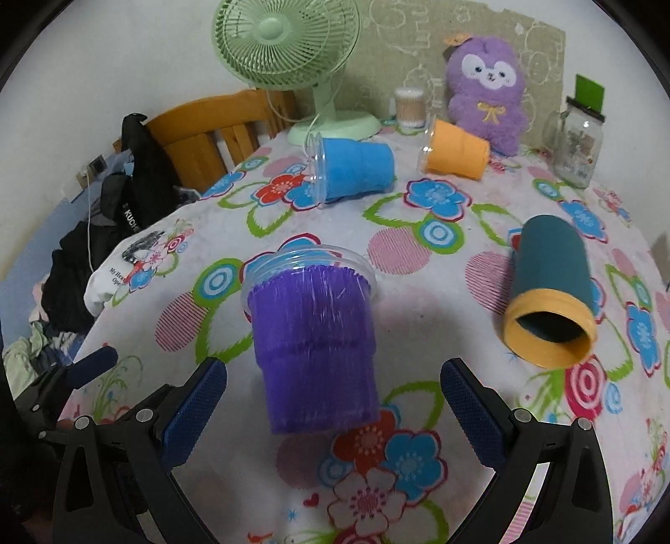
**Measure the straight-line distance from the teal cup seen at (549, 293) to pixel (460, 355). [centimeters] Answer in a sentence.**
Measured point to point, the teal cup seen at (549, 293) and pixel (460, 355) are 6.9 cm apart.

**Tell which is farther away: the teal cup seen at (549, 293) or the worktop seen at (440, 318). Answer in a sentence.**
As for the teal cup seen at (549, 293) and the worktop seen at (440, 318), the farther away is the worktop.

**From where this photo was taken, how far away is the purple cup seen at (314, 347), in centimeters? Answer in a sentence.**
In camera coordinates, the purple cup seen at (314, 347) has a depth of 10.3 cm.

